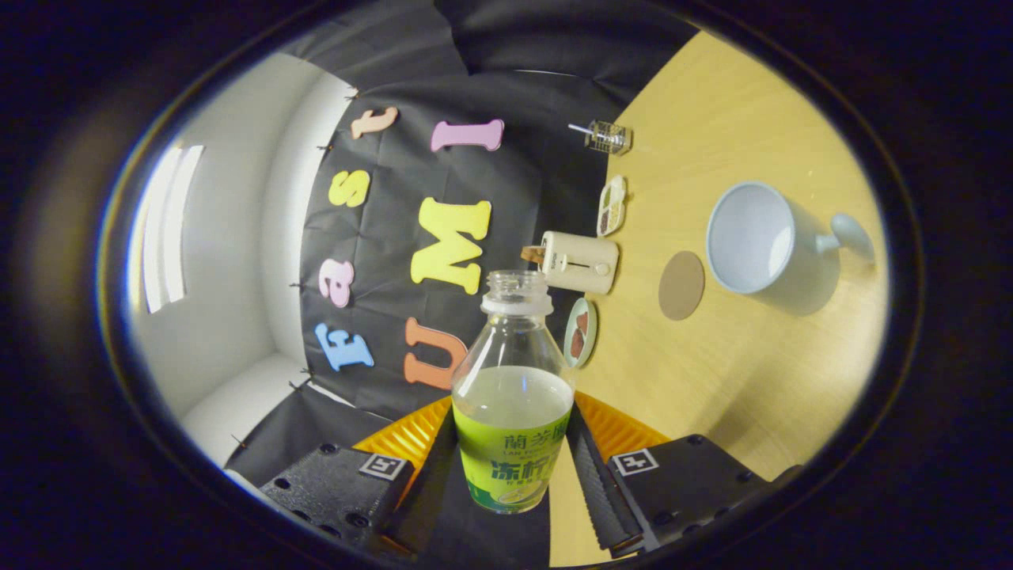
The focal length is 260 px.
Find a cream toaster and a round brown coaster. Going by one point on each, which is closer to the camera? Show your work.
Cream toaster: at (580, 263), depth ≈ 49.9 cm
Round brown coaster: at (682, 285), depth ≈ 30.4 cm
Compare the depths: 30.4 < 49.9
Closer to the camera: round brown coaster
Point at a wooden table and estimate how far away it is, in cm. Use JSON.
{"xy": [712, 380], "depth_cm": 19.7}
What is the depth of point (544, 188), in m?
0.771
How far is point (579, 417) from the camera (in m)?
0.103
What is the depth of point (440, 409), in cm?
11.0
